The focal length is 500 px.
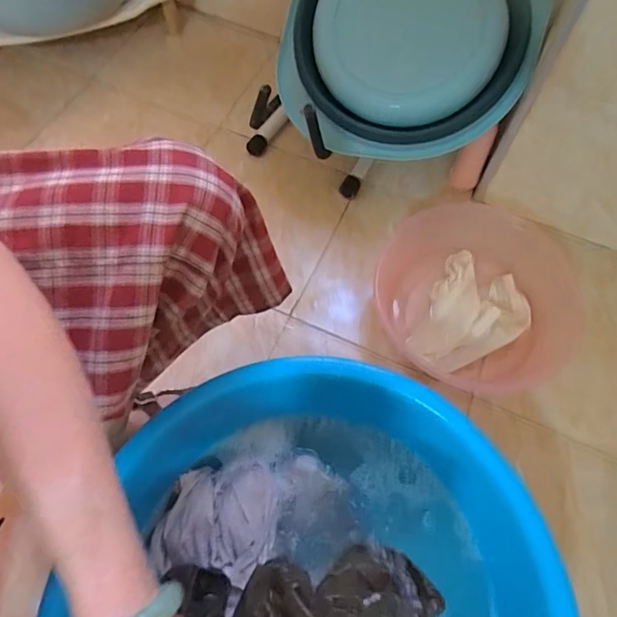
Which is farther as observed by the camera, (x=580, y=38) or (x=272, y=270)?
(x=580, y=38)

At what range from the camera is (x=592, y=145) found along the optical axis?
2.296 ft

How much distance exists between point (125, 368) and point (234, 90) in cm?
74.7

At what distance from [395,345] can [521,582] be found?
327mm

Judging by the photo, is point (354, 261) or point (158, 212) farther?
point (354, 261)

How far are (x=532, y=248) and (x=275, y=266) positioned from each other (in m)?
0.472

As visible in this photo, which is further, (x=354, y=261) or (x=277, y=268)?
(x=354, y=261)

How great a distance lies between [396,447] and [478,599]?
179 millimetres

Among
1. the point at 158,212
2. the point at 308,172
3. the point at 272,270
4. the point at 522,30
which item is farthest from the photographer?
the point at 308,172

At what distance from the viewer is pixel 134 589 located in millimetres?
270

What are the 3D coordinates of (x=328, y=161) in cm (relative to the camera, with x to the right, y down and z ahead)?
(3.7, -27.3, 90.2)

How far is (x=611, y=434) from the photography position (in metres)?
0.733

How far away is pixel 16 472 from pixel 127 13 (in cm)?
96.7

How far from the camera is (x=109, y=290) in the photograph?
14.92 inches

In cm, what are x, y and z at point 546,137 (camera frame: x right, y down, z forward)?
(35.4, -25.6, 72.0)

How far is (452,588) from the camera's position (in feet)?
1.941

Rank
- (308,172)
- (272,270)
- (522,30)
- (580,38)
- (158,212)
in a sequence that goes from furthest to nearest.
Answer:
(308,172)
(522,30)
(580,38)
(272,270)
(158,212)

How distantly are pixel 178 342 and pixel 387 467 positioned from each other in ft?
1.042

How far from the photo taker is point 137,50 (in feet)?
3.207

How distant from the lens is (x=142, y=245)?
14.61 inches

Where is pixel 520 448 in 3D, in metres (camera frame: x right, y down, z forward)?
(0.317, 0.206, 0.771)

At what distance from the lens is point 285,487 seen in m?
0.637

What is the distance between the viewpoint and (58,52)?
0.943m
